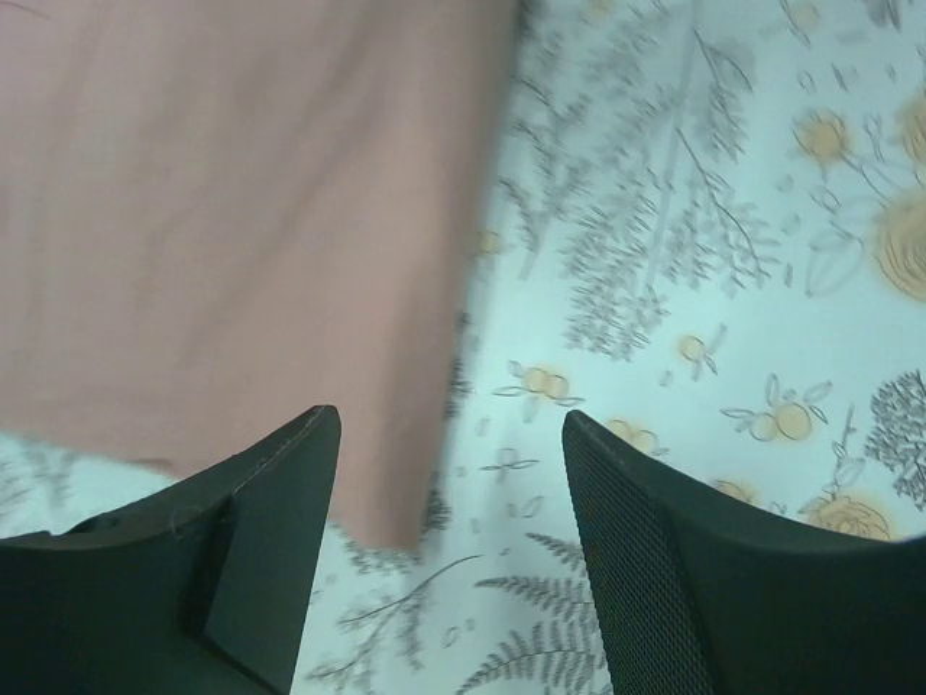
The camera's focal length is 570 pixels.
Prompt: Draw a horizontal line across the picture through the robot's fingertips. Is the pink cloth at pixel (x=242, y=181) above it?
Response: yes

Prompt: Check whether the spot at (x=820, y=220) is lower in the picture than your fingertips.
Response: no

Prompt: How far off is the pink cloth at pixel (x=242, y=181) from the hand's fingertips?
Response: 170 mm

